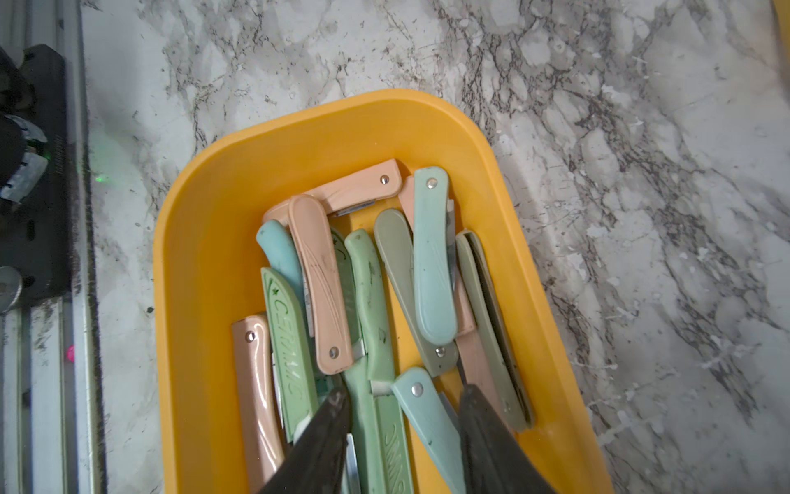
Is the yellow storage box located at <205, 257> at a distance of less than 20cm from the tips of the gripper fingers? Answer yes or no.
yes
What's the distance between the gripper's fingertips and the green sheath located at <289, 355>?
around 7.6cm
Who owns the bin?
Can't tell from the photo.
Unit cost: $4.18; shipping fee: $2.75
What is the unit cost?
The unit cost is $4.18.
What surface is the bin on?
It is on a white and grey marble-patterned surface.
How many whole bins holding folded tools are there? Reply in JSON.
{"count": 1}
